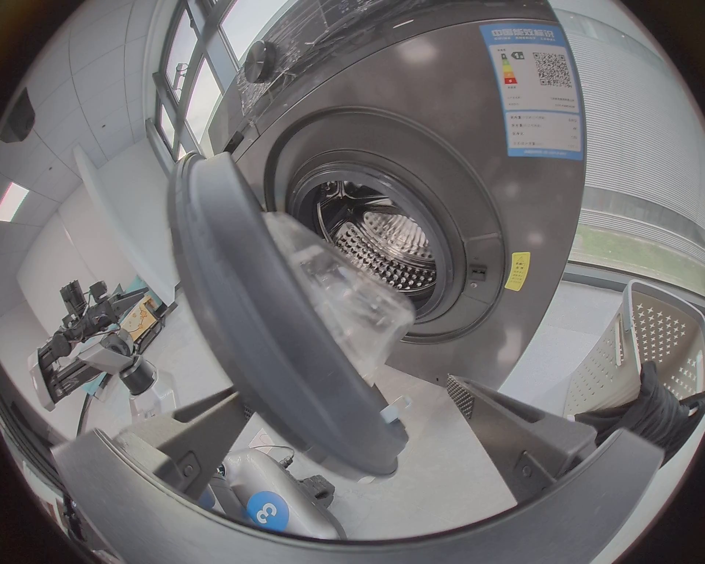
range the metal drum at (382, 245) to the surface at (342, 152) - 16.7 inches
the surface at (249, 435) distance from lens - 21.6 inches
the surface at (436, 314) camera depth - 12.0 inches
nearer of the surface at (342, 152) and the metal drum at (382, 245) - the surface at (342, 152)
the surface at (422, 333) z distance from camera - 14.5 inches
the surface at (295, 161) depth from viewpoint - 9.6 inches
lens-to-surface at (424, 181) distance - 6.9 inches
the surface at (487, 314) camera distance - 9.2 inches
